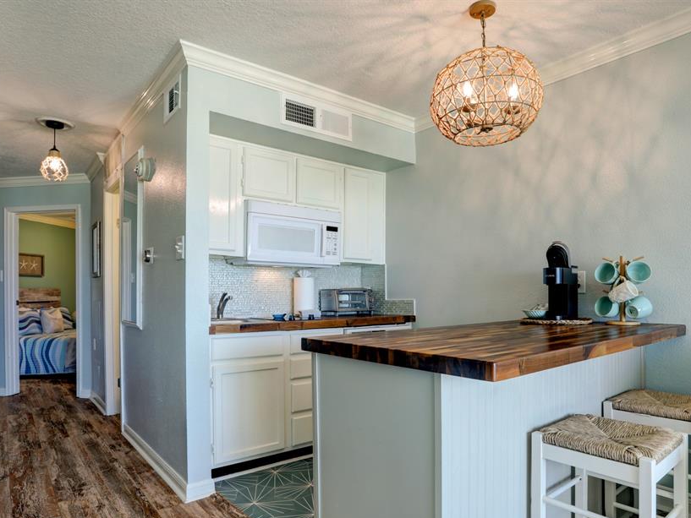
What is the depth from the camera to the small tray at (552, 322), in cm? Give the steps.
Edge pixels: (520, 322), (593, 322)
Physical span parallel to the image plane ≈ 35.2 cm
Span in the image = 593 - 520 = 73 px
Focal length ≈ 480 px
Depth = focal length * physical span / span in the image = 480 * 35.2 / 73 = 231.5 cm
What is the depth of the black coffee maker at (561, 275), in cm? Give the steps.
Edge pixels: (561, 242), (561, 319)
Physical span parallel to the image plane ≈ 38.2 cm
Span in the image = 319 - 242 = 77 px
Depth = focal length * physical span / span in the image = 480 * 38.2 / 77 = 238.1 cm
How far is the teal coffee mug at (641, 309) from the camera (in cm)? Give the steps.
Edge pixels: (625, 307), (653, 307)
Physical span parallel to the image plane ≈ 12.9 cm
Span in the image = 653 - 625 = 28 px
Depth = focal length * physical span / span in the image = 480 * 12.9 / 28 = 221.1 cm
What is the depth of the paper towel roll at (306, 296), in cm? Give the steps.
Edge pixels: (304, 277), (304, 313)
Physical span parallel to the image plane ≈ 27.4 cm
Span in the image = 313 - 277 = 36 px
Depth = focal length * physical span / span in the image = 480 * 27.4 / 36 = 365.3 cm
